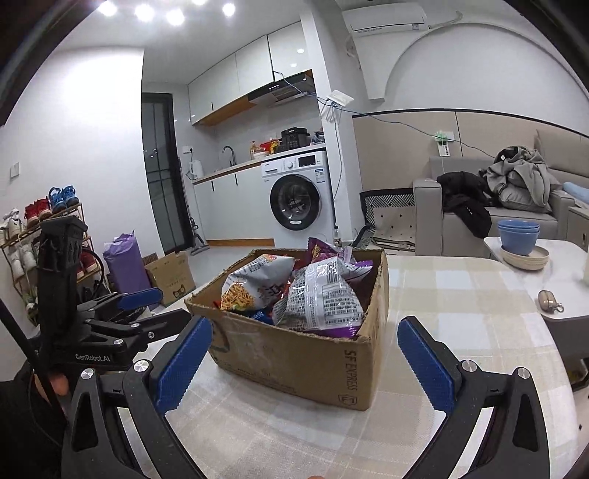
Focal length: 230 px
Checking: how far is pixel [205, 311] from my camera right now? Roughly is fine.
9 inches.

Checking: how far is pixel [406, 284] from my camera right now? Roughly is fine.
17 inches.

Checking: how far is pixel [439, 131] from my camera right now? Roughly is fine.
88 inches.

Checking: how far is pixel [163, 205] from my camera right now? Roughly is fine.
115 inches.

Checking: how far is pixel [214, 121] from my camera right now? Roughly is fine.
123 inches.

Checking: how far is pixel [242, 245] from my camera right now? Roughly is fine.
126 inches.

